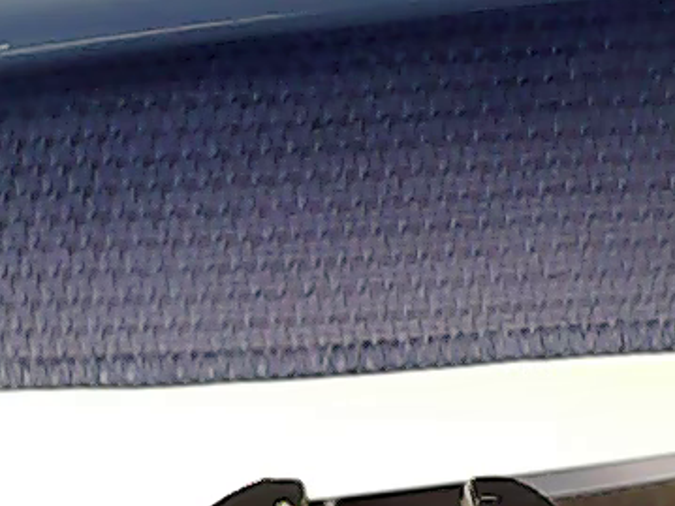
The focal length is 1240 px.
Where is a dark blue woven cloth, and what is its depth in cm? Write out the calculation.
Pixel: (636, 173)
Edge pixels: (304, 37), (325, 373)
Size in pixels = √((325 - 304)² + (373 - 37)²) = 337 px
Real size ≈ 8.4 cm
Distance from the camera = focal length × real size / size in pixels = 1240 × 8.4 / 337 = 30.9 cm
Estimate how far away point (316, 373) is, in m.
0.31
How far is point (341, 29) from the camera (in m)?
0.30
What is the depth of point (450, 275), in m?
0.31
